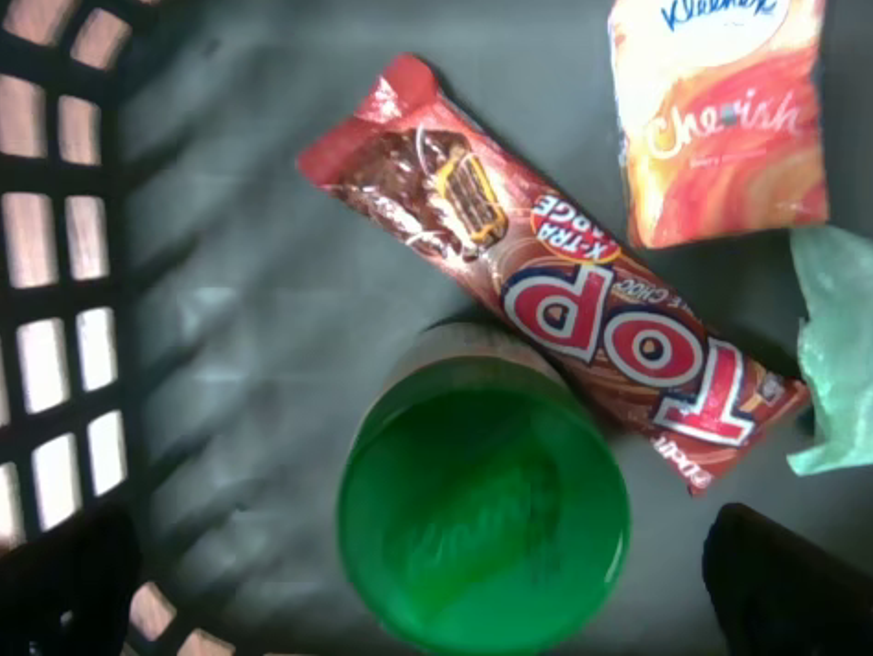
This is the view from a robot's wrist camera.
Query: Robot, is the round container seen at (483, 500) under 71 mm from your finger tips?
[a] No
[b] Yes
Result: b
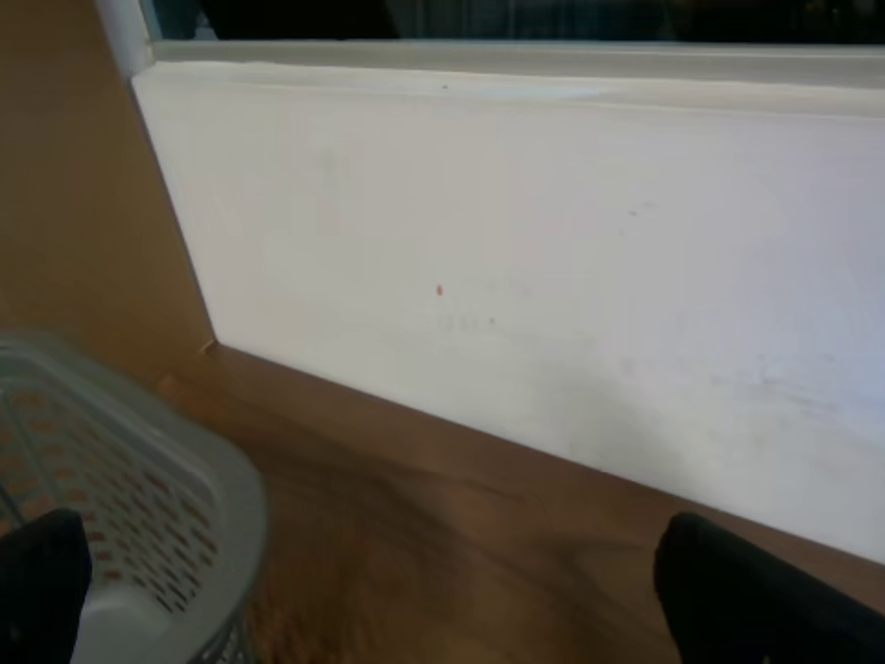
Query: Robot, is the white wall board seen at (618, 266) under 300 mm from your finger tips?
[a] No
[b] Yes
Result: a
